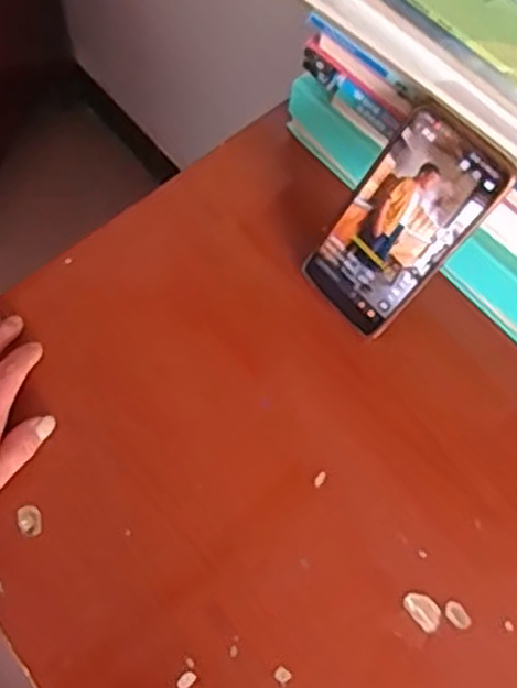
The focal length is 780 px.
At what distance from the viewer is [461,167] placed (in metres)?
0.494

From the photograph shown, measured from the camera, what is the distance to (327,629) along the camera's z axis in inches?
20.62

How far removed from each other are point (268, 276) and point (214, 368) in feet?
0.274

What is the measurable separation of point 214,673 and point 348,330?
25.4cm

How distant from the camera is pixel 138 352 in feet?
1.908

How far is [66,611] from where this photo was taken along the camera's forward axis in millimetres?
512

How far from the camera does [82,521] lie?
534 millimetres

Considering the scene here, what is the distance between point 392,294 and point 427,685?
247mm

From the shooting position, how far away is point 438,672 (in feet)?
1.717

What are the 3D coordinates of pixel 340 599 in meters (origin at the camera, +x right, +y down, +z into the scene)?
(0.048, 0.162, 0.530)

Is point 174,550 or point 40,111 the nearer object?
point 174,550

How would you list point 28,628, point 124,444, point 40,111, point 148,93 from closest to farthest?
point 28,628, point 124,444, point 148,93, point 40,111

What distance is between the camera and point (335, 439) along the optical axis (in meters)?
0.569

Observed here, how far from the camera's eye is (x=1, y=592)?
0.508 metres

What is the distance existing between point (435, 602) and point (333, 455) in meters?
0.109

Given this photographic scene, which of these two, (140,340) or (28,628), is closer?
(28,628)

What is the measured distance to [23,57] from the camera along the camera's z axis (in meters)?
1.390

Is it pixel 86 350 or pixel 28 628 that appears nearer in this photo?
pixel 28 628

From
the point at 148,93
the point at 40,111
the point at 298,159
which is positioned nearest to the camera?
the point at 298,159

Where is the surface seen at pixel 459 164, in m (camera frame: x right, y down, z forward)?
(0.120, -0.111, 0.495)

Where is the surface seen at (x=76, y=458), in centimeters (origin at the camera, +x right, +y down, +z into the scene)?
(-13.1, 8.1, 54.9)

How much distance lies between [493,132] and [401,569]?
0.280 metres
